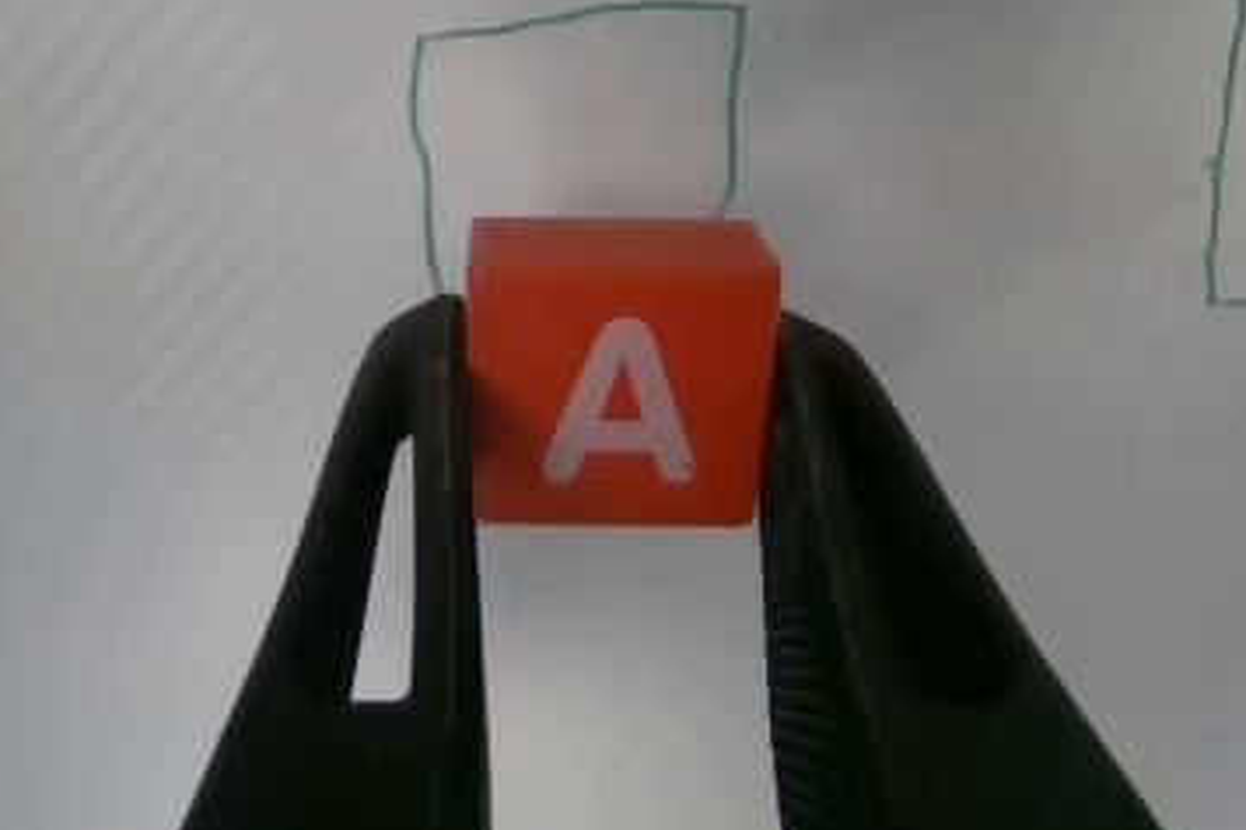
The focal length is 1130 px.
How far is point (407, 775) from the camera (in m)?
0.074
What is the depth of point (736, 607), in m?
0.183
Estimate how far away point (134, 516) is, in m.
0.171
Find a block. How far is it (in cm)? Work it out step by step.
Location: (617, 302)
Edges: (623, 218), (623, 523)
Span in pixels = 523 - 218 = 305 px
Real span ≈ 3.1 cm
Distance from the camera = focal length · real span / span in pixels = 1130 · 3.1 / 305 = 11.5 cm
